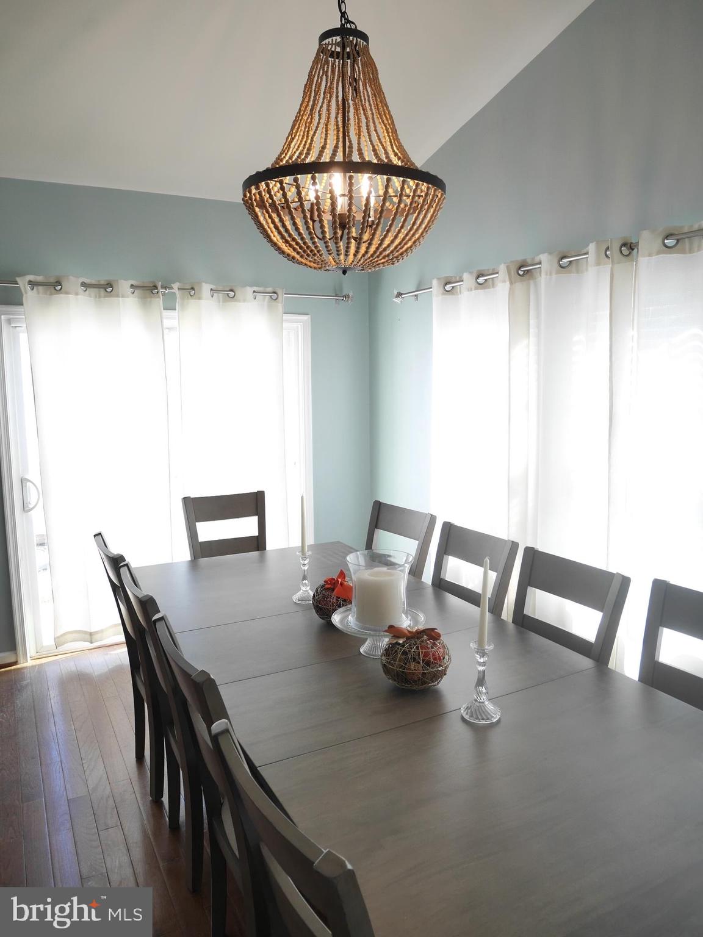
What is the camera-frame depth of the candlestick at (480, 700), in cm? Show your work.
Opposite edges: (488, 645), (478, 725)
Actual size across the line of sight ≈ 20.7 cm
Size in the image = √((488 - 478)² + (725 - 645)²) = 81 px
Focal length ≈ 650 px
Distance = focal length × actual size / size in the image = 650 × 20.7 / 81 = 166.1 cm
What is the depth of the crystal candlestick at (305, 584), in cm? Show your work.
Opposite edges: (308, 552), (301, 605)
Actual size across the line of sight ≈ 21.5 cm
Size in the image = √((308 - 301)² + (605 - 552)²) = 53 px
Distance = focal length × actual size / size in the image = 650 × 21.5 / 53 = 263.7 cm
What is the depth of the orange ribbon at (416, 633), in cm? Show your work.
Opposite edges: (385, 631), (441, 634)
Actual size across the line of sight ≈ 15.7 cm
Size in the image = √((441 - 385)² + (634 - 631)²) = 56 px
Distance = focal length × actual size / size in the image = 650 × 15.7 / 56 = 182.2 cm
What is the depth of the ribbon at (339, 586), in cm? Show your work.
Opposite edges: (334, 576), (349, 602)
Actual size across the line of sight ≈ 10.6 cm
Size in the image = √((349 - 334)² + (602 - 576)²) = 30 px
Distance = focal length × actual size / size in the image = 650 × 10.6 / 30 = 229.7 cm
